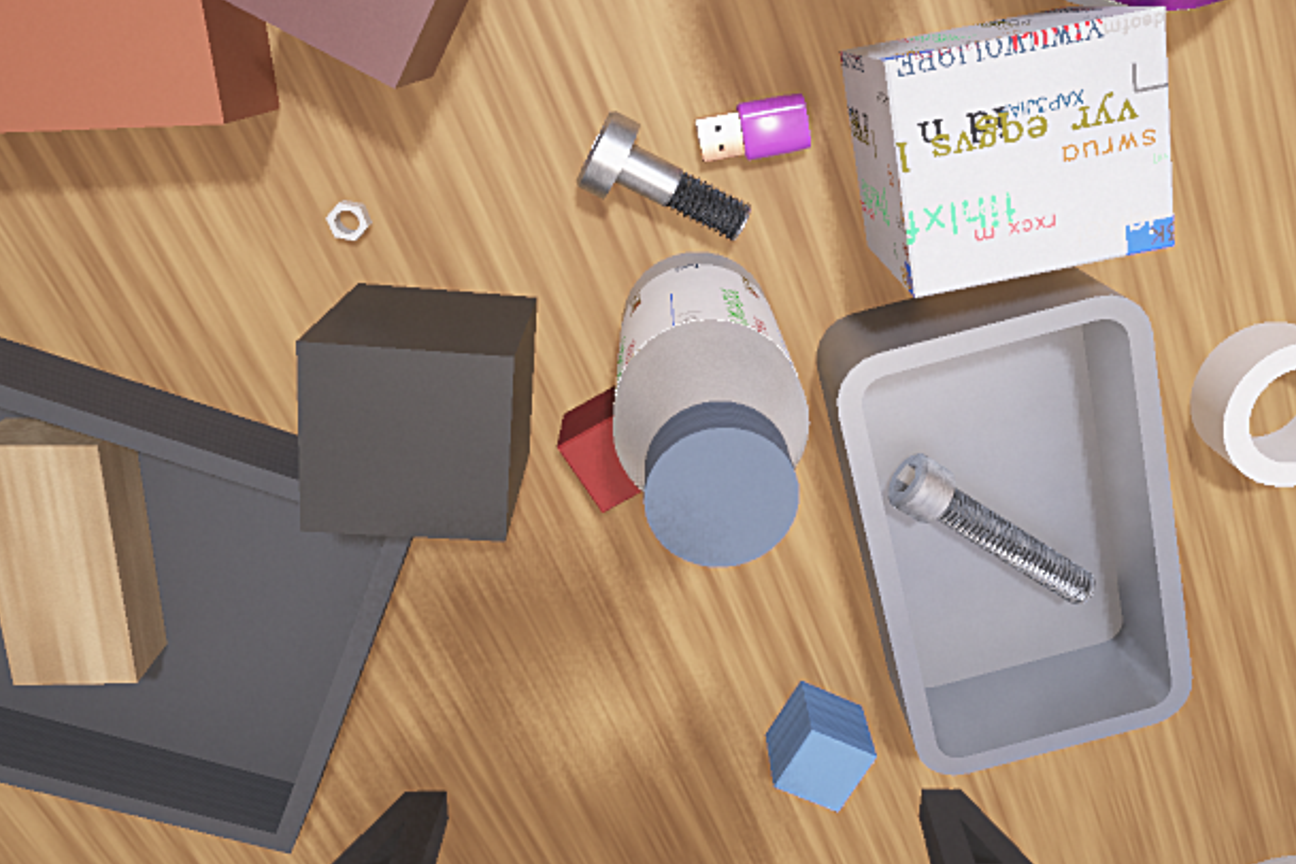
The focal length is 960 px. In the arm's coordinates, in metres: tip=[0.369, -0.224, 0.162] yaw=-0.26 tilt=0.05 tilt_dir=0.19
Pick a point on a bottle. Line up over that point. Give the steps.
Bottle: at (709, 411)
Where the gripper would land: (672, 500)
Offset right in the picture ≈ 0.007 m
Offset up in the picture ≈ 0.015 m
Picture right, in the arm's axes = (cos(yaw), sin(yaw)) = (cos(-0.26), sin(-0.26)) = (0.966, -0.257)
Picture up, in the arm's axes = (-sin(yaw), cos(yaw)) = (0.257, 0.966)
Move = offset right × picture right + offset up × picture up = 0.007 × (0.966, -0.257) + 0.015 × (0.257, 0.966) = (0.011, 0.013) m
New position = tip + move = (0.369, -0.224) + (0.011, 0.013) = (0.380, -0.211) m
Length of the move = √(0.011² + 0.013²) = 0.017 m
Lined up already (within 0.02 m)? 0.017 < 0.02, so yes
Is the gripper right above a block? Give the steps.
Block: at (596, 452)
Where the gripper would land: (672, 500)
Offset right in the picture ≈ -0.019 m
Offset up in the picture ≈ -0.030 m (measured parallel to the ground, though from here the point appears above the landing spot)
Picture right, in the arm's axes = (cos(yaw), sin(yaw)) = (cos(-0.26), sin(-0.26)) = (0.966, -0.257)
Picture up, in the arm's axes = (-sin(yaw), cos(yaw)) = (0.257, 0.966)
Move = offset right × picture right + offset up × picture up = -0.019 × (0.966, -0.257) + (-0.030) × (0.257, 0.966) = (-0.026, -0.024) m
New position = tip + move = (0.369, -0.224) + (-0.026, -0.024) = (0.343, -0.248) m
Length of the move = √((-0.026)² + (-0.024)²) = 0.035 m
Lined up (within 0.02 m)? 0.035 ≥ 0.02, so no
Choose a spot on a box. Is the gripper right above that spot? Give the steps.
Box: at (1014, 145)
Where the gripper would land: (672, 500)
Offset right in the picture ≈ 0.080 m
Offset up in the picture ≈ 0.062 m
Picture right, in the arm's axes = (cos(yaw), sin(yaw)) = (cos(-0.26), sin(-0.26)) = (0.966, -0.257)
Picture up, in the arm's axes = (-sin(yaw), cos(yaw)) = (0.257, 0.966)
Move = offset right × picture right + offset up × picture up = 0.080 × (0.966, -0.257) + 0.062 × (0.257, 0.966) = (0.093, 0.039) m
New position = tip + move = (0.369, -0.224) + (0.093, 0.039) = (0.462, -0.185) m
Length of the move = √(0.093² + 0.039²) = 0.101 m
Lined up (within 0.02 m)? 0.101 ≥ 0.02, so no
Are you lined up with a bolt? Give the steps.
Bolt: at (656, 179)
Where the gripper would land: (672, 500)
Offset right in the picture ≈ -0.002 m
Offset up in the picture ≈ 0.047 m
Picture right, in the arm's axes = (cos(yaw), sin(yaw)) = (cos(-0.26), sin(-0.26)) = (0.966, -0.257)
Picture up, in the arm's axes = (-sin(yaw), cos(yaw)) = (0.257, 0.966)
Move = offset right × picture right + offset up × picture up = -0.002 × (0.966, -0.257) + 0.047 × (0.257, 0.966) = (0.010, 0.046) m
New position = tip + move = (0.369, -0.224) + (0.010, 0.046) = (0.379, -0.178) m
Length of the move = √(0.010² + 0.046²) = 0.047 m
Lined up (within 0.02 m)? 0.047 ≥ 0.02, so no
